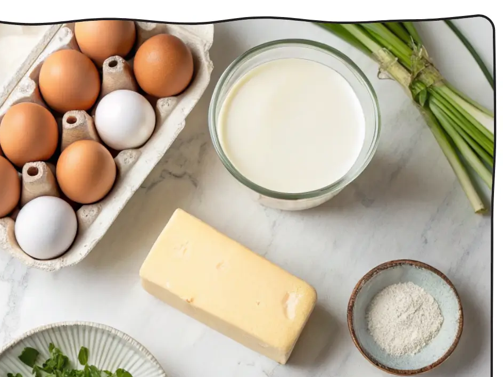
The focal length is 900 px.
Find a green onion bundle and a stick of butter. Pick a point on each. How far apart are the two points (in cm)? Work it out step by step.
Green onion bundle: pixel (432, 96), depth ≈ 66.0 cm
Stick of butter: pixel (228, 286), depth ≈ 63.3 cm
Difference across the image ≈ 20.6 cm
Depth difference = 66.0 - 63.3 = 2.7 cm
Distance = sqrt(difference across the image^2 + depth difference^2) = sqrt(20.6^2 + 2.7^2) = 20.8 cm
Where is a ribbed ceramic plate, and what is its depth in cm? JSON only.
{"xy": [99, 357], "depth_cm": 65.3}
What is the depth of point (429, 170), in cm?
68.6
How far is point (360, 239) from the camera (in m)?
0.682
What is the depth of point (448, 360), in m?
0.663
